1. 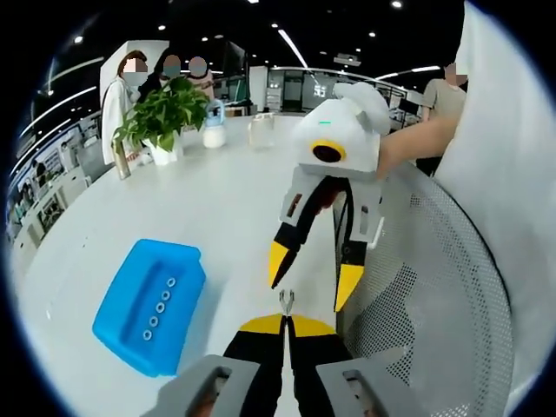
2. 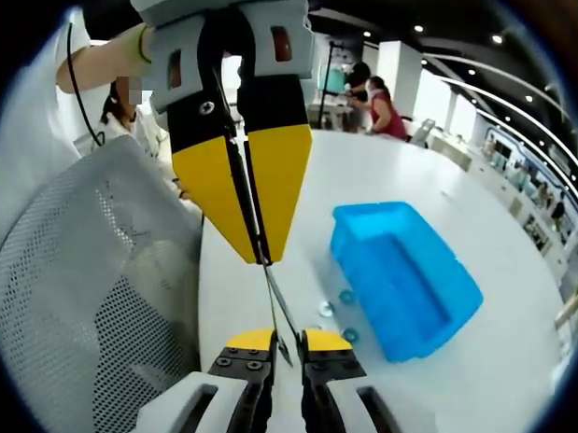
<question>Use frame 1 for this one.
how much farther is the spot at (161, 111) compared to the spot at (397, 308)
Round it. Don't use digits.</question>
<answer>twenty-one centimetres</answer>
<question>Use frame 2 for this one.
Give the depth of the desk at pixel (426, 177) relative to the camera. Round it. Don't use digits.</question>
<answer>forty-nine centimetres</answer>
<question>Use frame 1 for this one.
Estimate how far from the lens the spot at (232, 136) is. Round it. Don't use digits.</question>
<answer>eighty-one centimetres</answer>
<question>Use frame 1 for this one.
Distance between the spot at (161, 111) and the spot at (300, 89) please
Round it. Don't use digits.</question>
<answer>five hundred sixty-four centimetres</answer>
